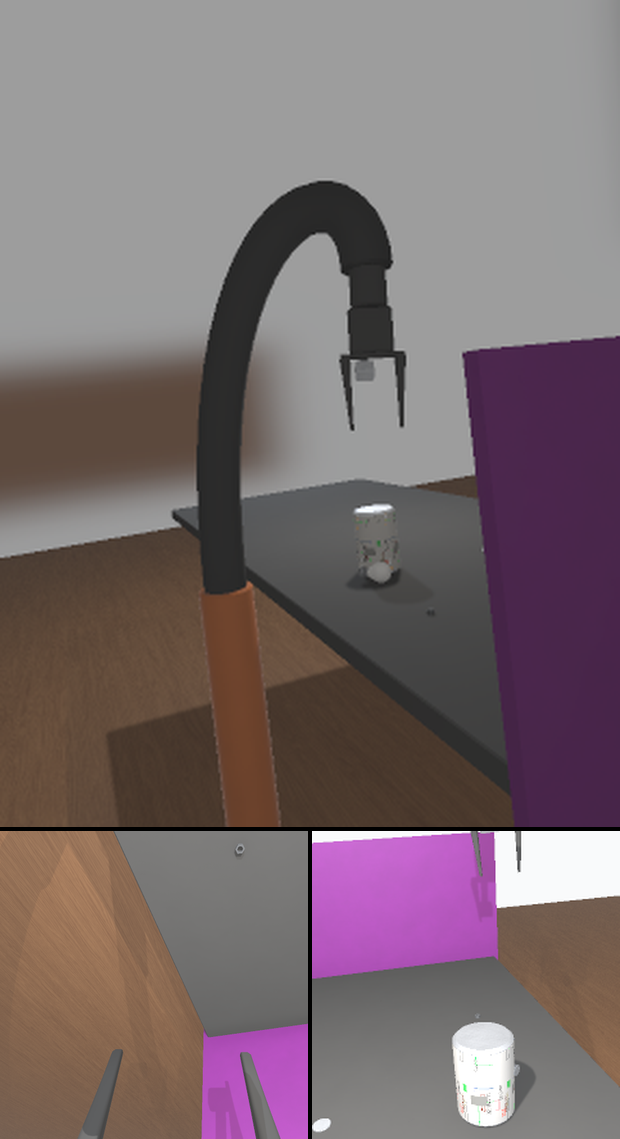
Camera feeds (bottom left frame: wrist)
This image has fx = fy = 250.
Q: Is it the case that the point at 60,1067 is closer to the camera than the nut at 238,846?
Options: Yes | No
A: No
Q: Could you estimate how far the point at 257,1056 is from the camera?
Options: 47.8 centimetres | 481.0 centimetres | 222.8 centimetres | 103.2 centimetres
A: 47.8 centimetres
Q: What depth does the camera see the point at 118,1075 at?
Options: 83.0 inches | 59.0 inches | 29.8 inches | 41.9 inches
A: 83.0 inches
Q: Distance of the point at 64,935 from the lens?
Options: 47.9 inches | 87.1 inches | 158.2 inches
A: 47.9 inches
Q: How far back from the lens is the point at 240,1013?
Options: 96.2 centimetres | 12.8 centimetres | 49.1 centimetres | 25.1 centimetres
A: 49.1 centimetres
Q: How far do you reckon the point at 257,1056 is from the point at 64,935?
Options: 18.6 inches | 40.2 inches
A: 40.2 inches
